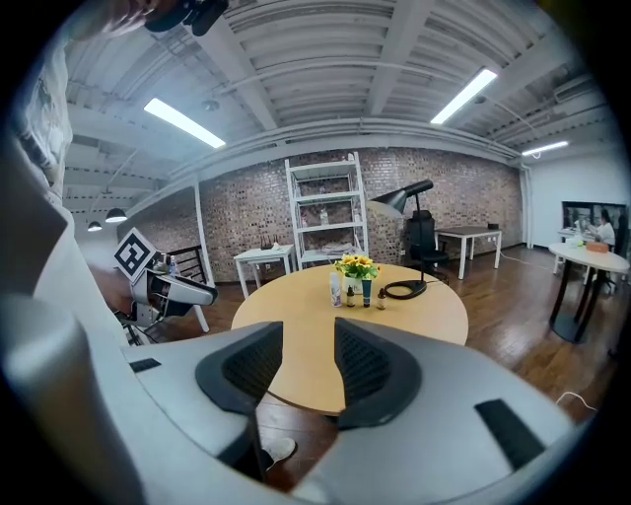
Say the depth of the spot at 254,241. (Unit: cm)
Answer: 281.7
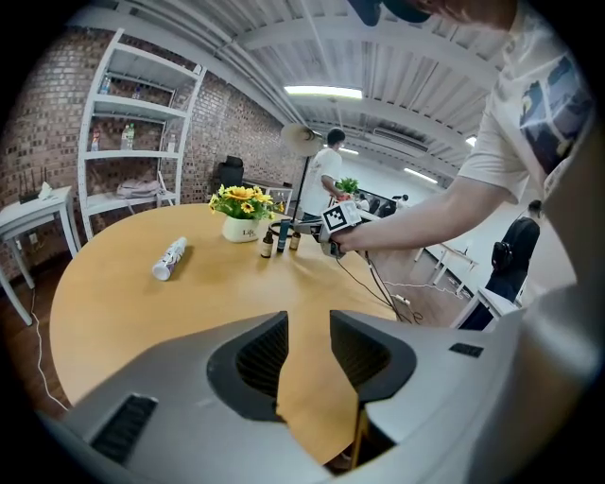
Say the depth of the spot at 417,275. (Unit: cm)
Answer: 242.6
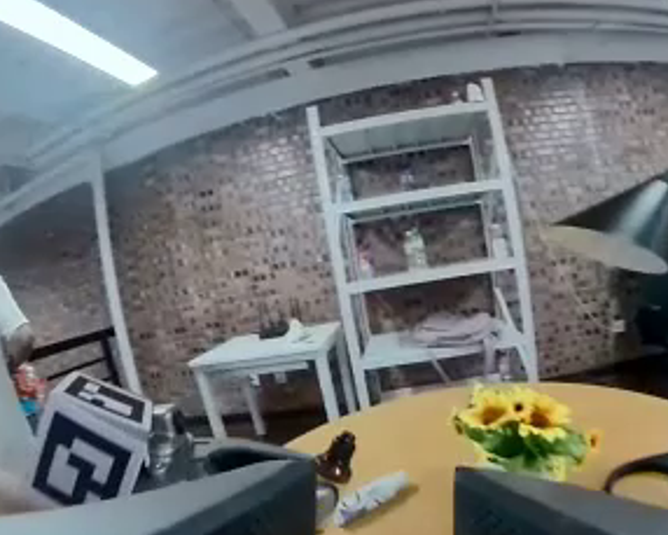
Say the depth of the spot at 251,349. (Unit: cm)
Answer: 209.2
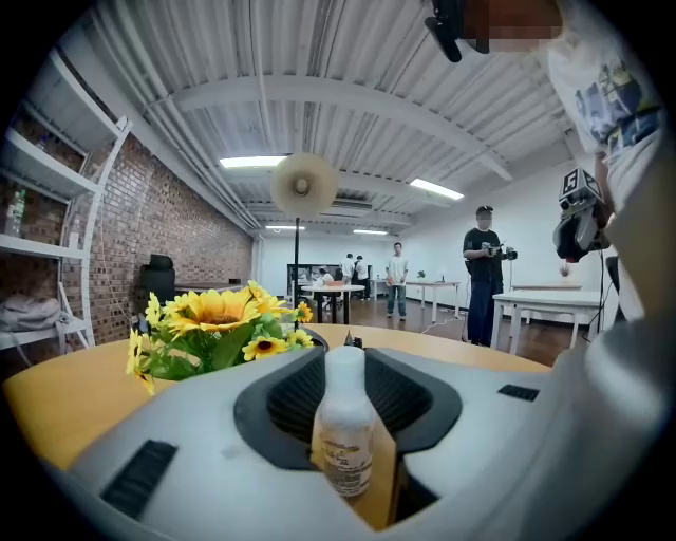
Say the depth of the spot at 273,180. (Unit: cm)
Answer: 28.0
